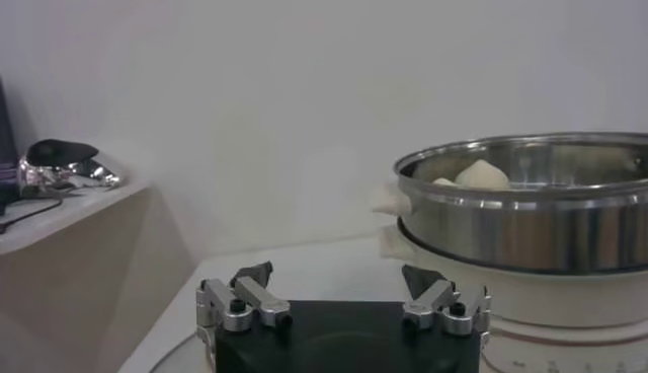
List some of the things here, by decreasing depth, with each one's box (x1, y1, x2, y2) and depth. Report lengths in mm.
- white steamed bun: [455, 159, 510, 190], 451 mm
- white electric cooker: [119, 226, 648, 373], 295 mm
- white electric cooker: [372, 132, 648, 373], 265 mm
- stainless steel steamer pot: [394, 133, 648, 275], 256 mm

